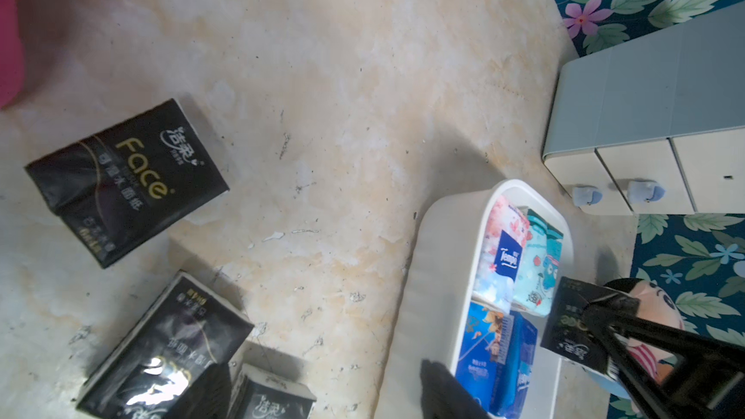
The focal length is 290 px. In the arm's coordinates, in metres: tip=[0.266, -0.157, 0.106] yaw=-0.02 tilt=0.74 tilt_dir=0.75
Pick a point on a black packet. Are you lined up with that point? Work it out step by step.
Black packet: pixel (268, 418)
Where the gripper would land, going straight down: (245, 305)
Gap right in the image ≈ 0.005 m
Gap up in the image ≈ -0.053 m
Image right, in the arm's axes = (cos(yaw), sin(yaw)) = (cos(-0.02), sin(-0.02)) = (1.000, -0.020)
Image up, in the arm's axes = (-sin(yaw), cos(yaw)) = (0.020, 1.000)
Move = gap right × image right + gap up × image up = 0.005 × (1.000, -0.020) + (-0.053) × (0.020, 1.000) = (0.004, -0.053) m
New position = tip + move = (0.266, -0.157) + (0.004, -0.053) = (0.270, -0.210) m
Distance to move = √(0.004² + (-0.053)²) = 0.053 m
Lined up (within 0.02 m)? 0.053 ≥ 0.02, so no
